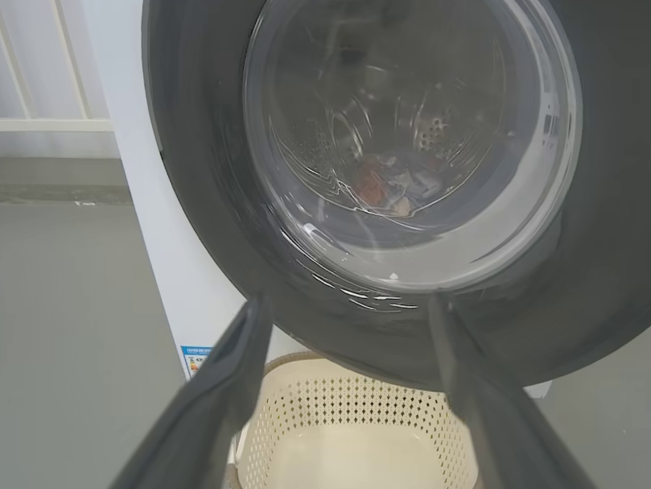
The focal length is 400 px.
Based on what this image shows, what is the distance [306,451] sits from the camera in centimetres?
55.8

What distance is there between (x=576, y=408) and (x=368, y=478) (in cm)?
35.4

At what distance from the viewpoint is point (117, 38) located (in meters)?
0.366

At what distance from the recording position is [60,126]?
1.126 meters

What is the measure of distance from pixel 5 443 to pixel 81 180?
75.1 centimetres

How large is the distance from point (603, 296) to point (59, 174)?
1.325 meters

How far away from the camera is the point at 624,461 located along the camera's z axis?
511 mm

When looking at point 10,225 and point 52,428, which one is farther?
point 10,225

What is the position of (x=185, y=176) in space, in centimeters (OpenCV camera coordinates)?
(-13.9, -6.8, 40.3)

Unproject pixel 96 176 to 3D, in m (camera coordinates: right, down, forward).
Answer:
(-0.641, -0.192, 1.143)

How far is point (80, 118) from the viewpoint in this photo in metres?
1.116

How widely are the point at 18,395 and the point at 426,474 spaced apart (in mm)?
635

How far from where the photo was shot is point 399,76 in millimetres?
391

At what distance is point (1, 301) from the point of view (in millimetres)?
840

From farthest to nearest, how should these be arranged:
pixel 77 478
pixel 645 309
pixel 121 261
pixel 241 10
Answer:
pixel 121 261, pixel 77 478, pixel 241 10, pixel 645 309

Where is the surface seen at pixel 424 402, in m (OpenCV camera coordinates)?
(0.139, 0.223, 0.543)

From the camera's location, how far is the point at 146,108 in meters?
0.398

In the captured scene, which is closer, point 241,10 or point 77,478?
point 241,10

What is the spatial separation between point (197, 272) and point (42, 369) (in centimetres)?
41.4

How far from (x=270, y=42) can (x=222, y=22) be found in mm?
47

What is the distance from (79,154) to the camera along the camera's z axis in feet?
3.926

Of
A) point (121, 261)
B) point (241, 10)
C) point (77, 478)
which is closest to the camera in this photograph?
point (241, 10)

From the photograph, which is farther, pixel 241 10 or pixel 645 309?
pixel 241 10
